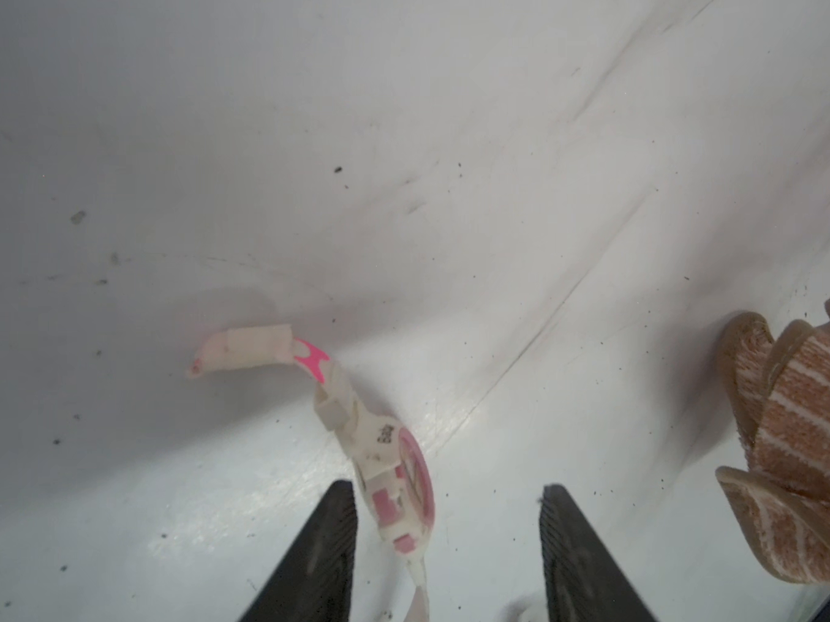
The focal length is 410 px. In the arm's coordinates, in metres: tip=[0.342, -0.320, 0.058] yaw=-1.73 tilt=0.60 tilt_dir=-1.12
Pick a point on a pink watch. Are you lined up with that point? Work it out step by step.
Pink watch: pixel (400, 490)
Going straight down, the gripper lands at: (397, 427)
Gap right in the picture ≈ -0.009 m
Gap up in the picture ≈ -0.002 m
Picture right, in the arm's axes = (cos(yaw), sin(yaw)) = (cos(-1.73), sin(-1.73)) = (-0.159, -0.987)
Picture up, in the arm's axes = (-sin(yaw), cos(yaw)) = (0.987, -0.159)
Move = gap right × picture right + gap up × picture up = -0.009 × (-0.159, -0.987) + (-0.002) × (0.987, -0.159) = (-0.001, 0.009) m
New position = tip + move = (0.342, -0.320) + (-0.001, 0.009) = (0.341, -0.311) m
Distance to move = √((-0.001)² + 0.009²) = 0.009 m
Lined up (within 0.02 m)? 0.009 < 0.02, so yes
